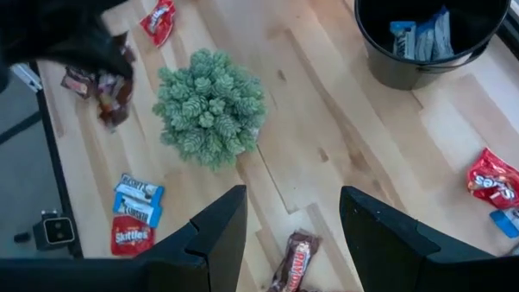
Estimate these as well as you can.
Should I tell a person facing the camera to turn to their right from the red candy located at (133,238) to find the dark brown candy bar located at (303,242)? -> No
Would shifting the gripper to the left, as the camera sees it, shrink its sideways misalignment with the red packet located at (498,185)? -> No
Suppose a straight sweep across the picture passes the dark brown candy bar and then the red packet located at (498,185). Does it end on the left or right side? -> Right
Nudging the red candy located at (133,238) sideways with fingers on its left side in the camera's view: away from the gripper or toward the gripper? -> Toward the gripper
